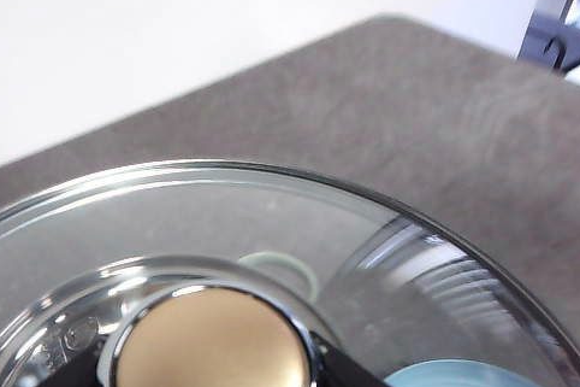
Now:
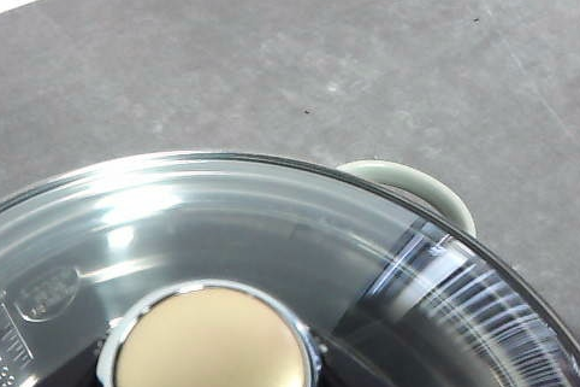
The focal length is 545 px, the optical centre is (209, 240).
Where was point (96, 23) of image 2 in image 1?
[106, 157]
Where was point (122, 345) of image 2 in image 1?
moved
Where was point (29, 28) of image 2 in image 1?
[58, 163]
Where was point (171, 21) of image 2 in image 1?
[160, 154]
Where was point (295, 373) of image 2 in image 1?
moved
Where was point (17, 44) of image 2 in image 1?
[50, 174]
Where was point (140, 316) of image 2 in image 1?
moved
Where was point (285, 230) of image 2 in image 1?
hidden
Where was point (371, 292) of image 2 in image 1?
hidden
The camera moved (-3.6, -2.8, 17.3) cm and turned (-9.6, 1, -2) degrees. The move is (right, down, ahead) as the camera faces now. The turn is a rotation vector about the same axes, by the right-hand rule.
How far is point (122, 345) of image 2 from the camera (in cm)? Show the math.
Same point in image 1: it moved, so can't triangulate
Estimated depth ≈ 10.6 cm
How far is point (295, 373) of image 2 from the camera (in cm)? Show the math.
Same point in image 1: it moved, so can't triangulate
Estimated depth ≈ 10.1 cm
